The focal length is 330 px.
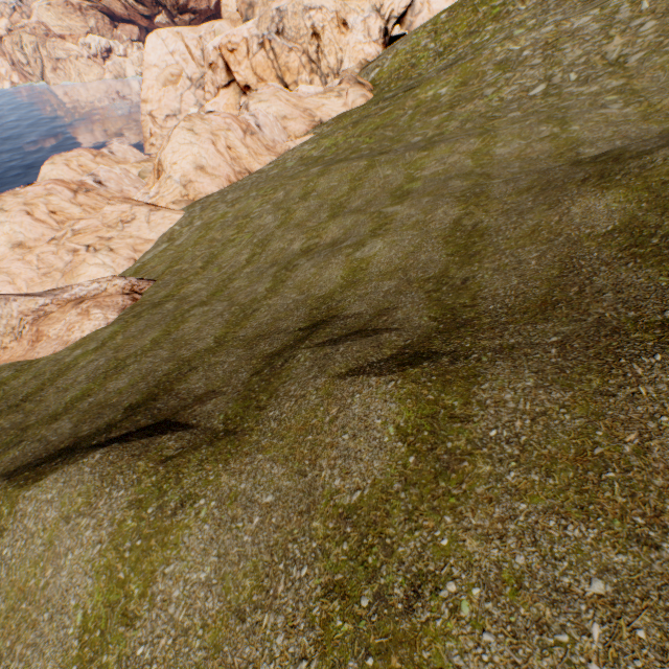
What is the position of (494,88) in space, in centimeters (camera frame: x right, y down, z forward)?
(1186, -1820, 2473)

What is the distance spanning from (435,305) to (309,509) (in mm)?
4720

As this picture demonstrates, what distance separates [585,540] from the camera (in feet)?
8.79

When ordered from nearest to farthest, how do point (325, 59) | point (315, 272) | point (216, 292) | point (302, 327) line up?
point (302, 327), point (315, 272), point (216, 292), point (325, 59)

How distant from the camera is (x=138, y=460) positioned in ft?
17.1

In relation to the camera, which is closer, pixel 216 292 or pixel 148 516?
pixel 148 516

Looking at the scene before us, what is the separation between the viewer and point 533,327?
503 centimetres

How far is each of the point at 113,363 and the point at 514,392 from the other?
11735 mm

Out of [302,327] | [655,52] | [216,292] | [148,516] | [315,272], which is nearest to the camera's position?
[148,516]

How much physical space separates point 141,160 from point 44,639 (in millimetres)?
58907

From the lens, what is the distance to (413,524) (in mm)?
3338

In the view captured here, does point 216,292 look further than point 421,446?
Yes

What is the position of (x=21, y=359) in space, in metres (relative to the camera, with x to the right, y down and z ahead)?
(-13.39, 1.05, 14.30)

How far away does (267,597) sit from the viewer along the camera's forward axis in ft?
11.2

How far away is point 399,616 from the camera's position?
9.40 feet

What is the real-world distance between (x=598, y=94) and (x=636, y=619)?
24.2m

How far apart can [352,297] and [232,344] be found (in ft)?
11.7

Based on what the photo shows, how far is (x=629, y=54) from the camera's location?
1956 cm

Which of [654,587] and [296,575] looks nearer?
[654,587]

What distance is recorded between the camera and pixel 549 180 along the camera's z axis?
9.52 metres

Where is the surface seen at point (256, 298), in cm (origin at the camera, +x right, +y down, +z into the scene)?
(-273, -126, 1173)

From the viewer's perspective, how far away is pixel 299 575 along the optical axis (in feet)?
11.3

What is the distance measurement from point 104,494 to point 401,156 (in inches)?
790
